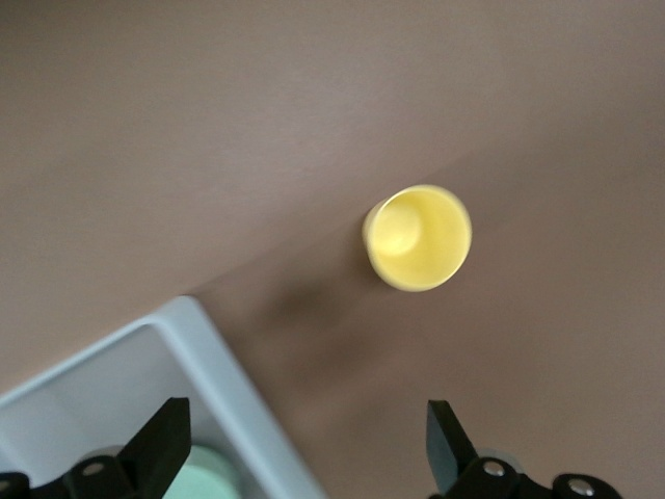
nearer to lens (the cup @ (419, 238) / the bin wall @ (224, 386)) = bin wall
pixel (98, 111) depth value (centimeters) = 32.4
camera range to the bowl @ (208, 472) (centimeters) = 34.6
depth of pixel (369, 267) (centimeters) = 37.5
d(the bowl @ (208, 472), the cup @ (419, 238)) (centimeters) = 27.7
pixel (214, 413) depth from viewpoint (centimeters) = 38.0
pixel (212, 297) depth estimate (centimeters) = 36.2
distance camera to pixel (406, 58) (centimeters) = 34.4
